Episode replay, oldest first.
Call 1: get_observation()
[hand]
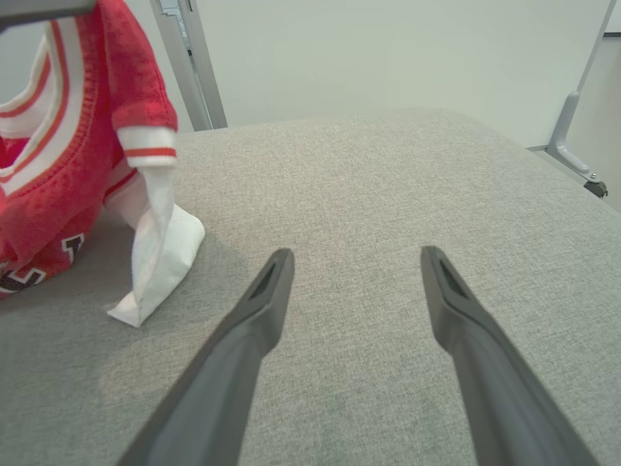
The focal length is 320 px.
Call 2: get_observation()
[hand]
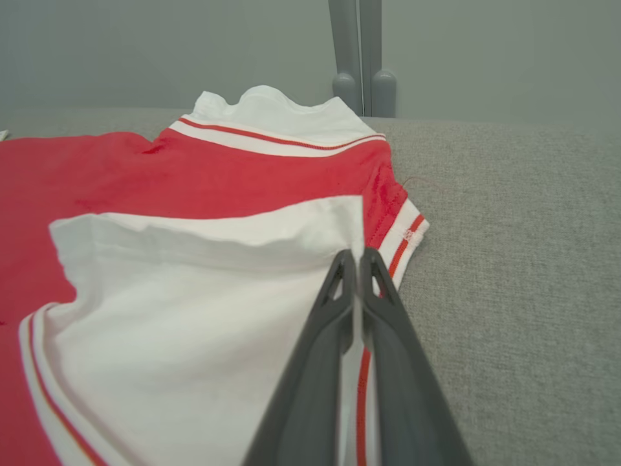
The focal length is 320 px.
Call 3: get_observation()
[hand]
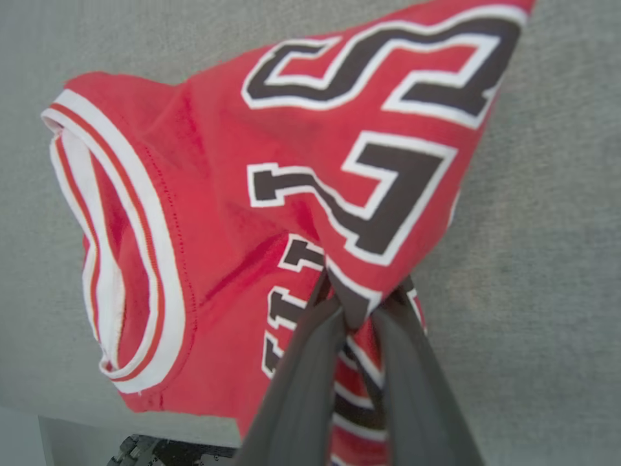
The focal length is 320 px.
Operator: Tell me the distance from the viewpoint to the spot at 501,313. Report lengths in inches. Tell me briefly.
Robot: That's 4.2 inches.
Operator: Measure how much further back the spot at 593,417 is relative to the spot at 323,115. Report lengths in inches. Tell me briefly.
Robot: Something like 1.1 inches.
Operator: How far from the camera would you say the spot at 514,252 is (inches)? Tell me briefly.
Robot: Its depth is about 4.0 inches.
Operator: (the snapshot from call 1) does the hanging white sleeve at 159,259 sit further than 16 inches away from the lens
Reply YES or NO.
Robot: NO
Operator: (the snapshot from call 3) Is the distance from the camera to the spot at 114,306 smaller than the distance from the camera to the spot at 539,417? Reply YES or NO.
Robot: NO
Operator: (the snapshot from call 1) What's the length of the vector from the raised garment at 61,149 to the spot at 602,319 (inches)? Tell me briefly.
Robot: ~12.3 inches
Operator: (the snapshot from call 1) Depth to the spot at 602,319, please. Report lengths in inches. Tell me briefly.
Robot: Estimated at 6.8 inches.
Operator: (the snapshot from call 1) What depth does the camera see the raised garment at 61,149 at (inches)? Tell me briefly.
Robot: Estimated at 6.5 inches.
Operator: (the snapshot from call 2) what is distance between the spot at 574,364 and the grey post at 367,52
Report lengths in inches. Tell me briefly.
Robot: They're about 19.7 inches apart.
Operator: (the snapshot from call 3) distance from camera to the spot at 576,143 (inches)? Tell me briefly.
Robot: It's roughly 3.6 inches from the lens.
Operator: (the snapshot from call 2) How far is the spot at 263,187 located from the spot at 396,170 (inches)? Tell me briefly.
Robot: They're about 3.4 inches apart.
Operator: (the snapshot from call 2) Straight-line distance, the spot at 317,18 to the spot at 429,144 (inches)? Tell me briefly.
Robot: 14.1 inches or so.
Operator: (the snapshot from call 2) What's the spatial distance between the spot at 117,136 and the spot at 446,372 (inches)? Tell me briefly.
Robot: approx 10.5 inches
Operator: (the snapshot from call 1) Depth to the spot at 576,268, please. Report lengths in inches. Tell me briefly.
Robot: About 7.9 inches from the camera.
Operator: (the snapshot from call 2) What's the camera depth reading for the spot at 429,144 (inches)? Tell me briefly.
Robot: 8.7 inches or so.
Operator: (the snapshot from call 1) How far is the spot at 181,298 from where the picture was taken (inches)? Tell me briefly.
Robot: Close to 8.2 inches.
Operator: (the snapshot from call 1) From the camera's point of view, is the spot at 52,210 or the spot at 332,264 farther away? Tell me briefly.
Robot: Farther: the spot at 332,264
